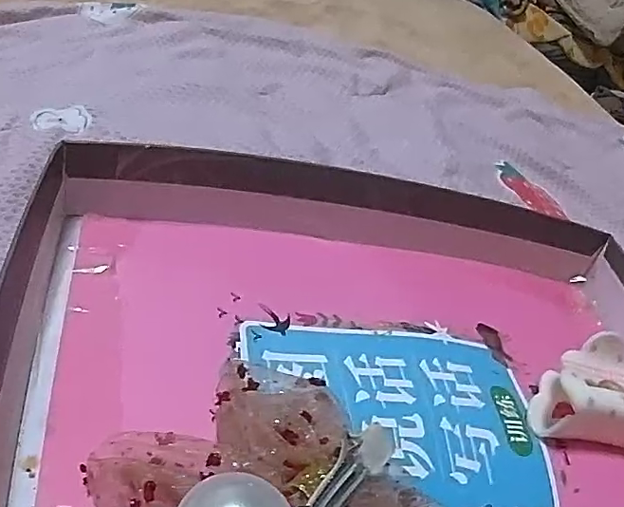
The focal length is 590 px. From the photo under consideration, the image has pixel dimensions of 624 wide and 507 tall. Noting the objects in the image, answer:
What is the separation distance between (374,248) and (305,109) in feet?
0.453

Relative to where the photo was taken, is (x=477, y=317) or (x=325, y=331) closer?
(x=325, y=331)

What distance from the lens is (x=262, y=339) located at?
0.721 ft

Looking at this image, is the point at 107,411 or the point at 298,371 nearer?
the point at 107,411

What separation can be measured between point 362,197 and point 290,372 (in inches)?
4.07

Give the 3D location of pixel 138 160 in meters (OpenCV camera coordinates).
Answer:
(-0.073, -0.042, 0.246)

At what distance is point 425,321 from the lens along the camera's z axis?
0.846 feet

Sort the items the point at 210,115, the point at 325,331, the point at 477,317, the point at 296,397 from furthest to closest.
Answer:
1. the point at 210,115
2. the point at 477,317
3. the point at 325,331
4. the point at 296,397

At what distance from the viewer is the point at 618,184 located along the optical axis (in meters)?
0.491

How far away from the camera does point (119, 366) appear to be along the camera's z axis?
0.192m

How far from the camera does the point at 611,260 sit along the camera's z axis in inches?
12.40

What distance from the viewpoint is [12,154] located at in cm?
26.5

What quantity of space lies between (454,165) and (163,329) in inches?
9.78

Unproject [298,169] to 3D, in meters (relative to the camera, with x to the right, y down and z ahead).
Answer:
(-0.005, -0.038, 0.266)

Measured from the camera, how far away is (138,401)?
0.600 ft

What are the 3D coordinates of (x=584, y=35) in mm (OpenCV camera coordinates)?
(822, -669, 1513)

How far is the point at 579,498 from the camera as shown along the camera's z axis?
20.5cm

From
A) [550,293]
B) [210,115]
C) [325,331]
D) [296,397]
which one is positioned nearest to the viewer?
[296,397]

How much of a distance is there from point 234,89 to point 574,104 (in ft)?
1.678

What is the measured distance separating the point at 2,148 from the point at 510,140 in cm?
38.0

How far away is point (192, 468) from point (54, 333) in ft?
0.290

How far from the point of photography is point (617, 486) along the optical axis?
216mm

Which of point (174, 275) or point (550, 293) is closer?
point (174, 275)
